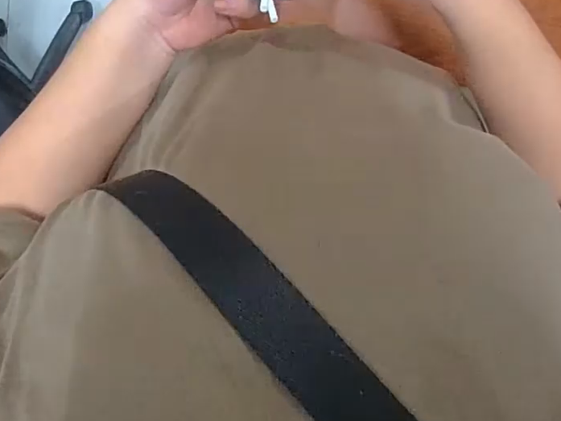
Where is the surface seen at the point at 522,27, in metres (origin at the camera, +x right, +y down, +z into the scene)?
(0.155, -0.110, 0.270)

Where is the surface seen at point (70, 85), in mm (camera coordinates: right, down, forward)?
(-133, -75, 285)

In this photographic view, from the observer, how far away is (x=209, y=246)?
172 mm

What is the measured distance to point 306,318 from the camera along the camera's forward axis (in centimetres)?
16.0

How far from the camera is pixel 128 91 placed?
0.975 feet

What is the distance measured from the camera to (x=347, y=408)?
143mm

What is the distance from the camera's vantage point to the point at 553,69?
282 millimetres

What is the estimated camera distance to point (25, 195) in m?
0.290

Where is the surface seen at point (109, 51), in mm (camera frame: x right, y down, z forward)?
(-105, -96, 280)

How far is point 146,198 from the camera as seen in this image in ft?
0.623

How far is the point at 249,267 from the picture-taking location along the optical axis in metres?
0.168

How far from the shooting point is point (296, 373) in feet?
0.487
